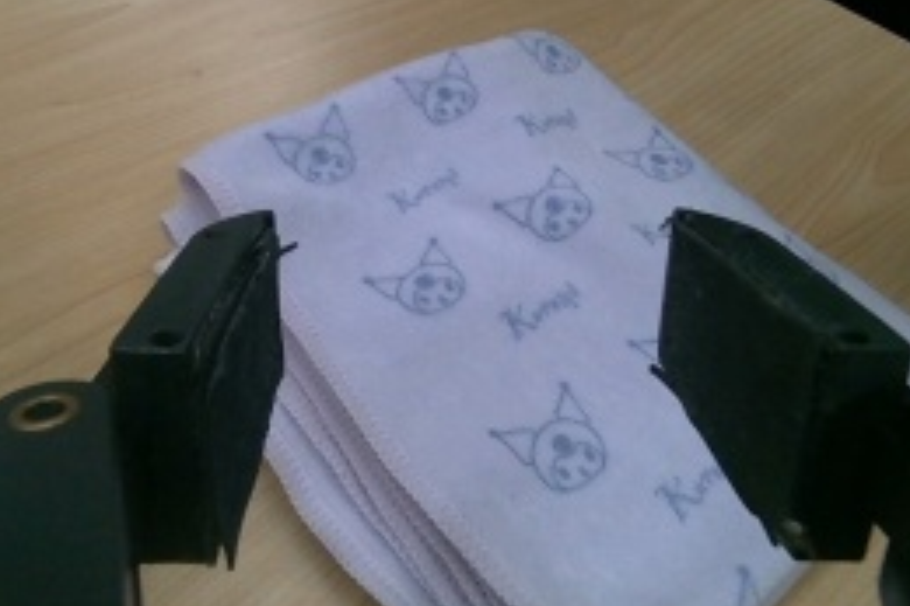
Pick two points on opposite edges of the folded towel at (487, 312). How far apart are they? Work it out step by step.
Real size ≈ 19.1 cm
Edges: (275, 120), (789, 585)
Size in the image = √((789 - 275)² + (585 - 120)²) = 693 px
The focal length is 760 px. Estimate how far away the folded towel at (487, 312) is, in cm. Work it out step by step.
Distance from the camera = focal length × real size / size in the image = 760 × 19.1 / 693 = 20.9 cm
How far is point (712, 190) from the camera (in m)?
0.258
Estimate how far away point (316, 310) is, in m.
0.213
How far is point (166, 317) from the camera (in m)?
0.074
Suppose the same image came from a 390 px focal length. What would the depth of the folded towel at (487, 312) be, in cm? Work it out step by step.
Distance from the camera = focal length × real size / size in the image = 390 × 19.1 / 693 = 10.7 cm
